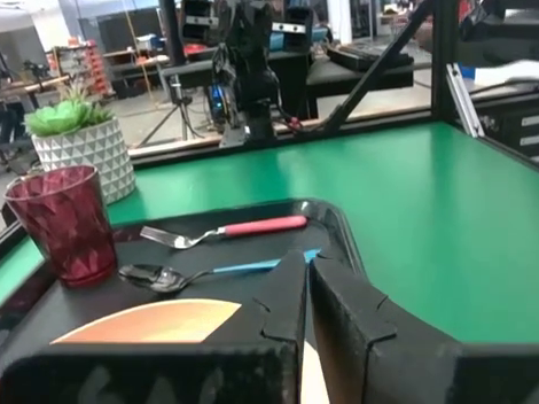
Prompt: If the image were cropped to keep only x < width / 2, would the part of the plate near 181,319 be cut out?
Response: no

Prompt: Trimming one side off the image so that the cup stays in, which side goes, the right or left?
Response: right

